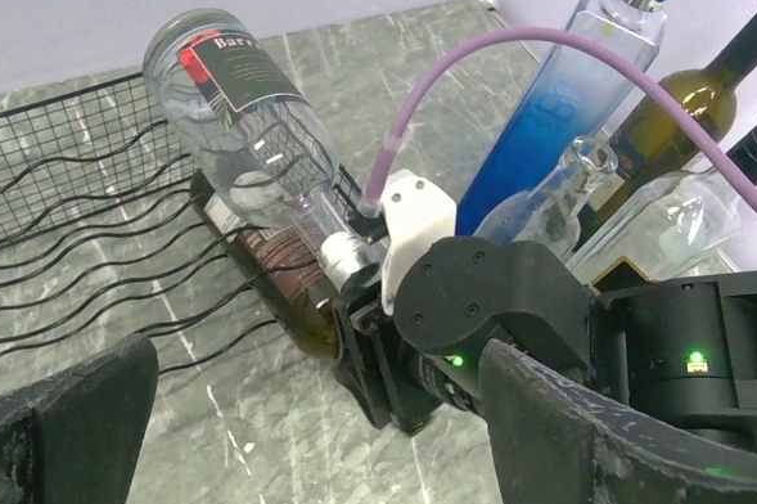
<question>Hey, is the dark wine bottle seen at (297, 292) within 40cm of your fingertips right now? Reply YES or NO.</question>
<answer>YES</answer>
